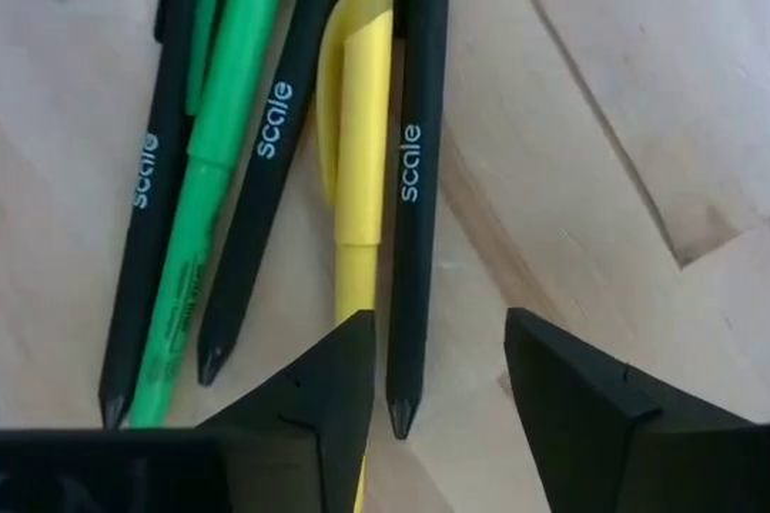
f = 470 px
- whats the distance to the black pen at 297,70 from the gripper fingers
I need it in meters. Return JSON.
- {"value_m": 0.072}
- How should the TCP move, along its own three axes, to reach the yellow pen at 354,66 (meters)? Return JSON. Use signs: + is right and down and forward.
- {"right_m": -0.023, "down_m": -0.059, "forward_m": 0.021}
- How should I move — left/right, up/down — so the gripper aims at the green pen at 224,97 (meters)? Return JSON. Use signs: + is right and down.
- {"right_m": -0.054, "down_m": -0.052}
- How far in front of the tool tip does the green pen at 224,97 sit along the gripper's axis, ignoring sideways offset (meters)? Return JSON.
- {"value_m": 0.021}
